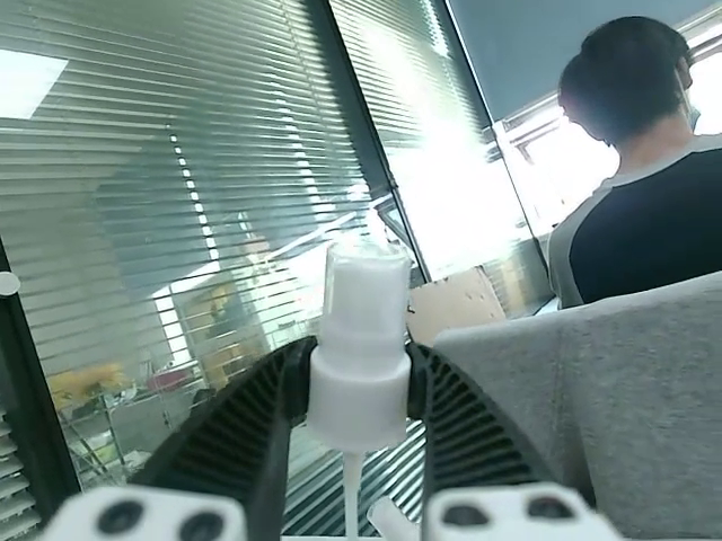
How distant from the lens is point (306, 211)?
1.11 metres

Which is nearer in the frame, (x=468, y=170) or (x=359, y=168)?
(x=359, y=168)

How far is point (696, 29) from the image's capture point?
175.2 centimetres

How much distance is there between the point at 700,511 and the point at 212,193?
846 mm

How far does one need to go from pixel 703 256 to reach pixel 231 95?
88.6cm

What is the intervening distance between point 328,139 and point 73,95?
57.5cm

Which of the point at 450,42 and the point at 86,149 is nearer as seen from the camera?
the point at 86,149

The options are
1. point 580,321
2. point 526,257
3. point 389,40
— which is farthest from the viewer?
point 526,257

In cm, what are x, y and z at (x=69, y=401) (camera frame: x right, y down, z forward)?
(-40.4, 17.5, 68.1)

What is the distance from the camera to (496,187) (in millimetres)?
1932

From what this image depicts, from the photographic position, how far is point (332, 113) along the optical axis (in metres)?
1.28

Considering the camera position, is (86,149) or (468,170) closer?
(86,149)

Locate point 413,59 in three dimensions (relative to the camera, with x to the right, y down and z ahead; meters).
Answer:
(0.138, -0.709, 1.704)

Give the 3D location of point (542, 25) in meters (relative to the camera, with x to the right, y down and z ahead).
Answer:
(0.655, -0.949, 1.970)

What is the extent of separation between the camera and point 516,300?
5.891 feet

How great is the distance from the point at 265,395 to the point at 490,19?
2268 millimetres

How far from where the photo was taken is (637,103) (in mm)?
717

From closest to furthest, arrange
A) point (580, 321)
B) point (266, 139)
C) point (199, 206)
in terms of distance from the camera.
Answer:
point (580, 321) → point (199, 206) → point (266, 139)

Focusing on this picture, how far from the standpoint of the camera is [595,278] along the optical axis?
0.75m

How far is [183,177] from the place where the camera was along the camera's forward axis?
90.6 cm

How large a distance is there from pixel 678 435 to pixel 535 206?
6.074 feet

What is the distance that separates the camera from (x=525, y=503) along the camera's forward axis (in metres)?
0.07

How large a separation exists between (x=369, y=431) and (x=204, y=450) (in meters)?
0.04
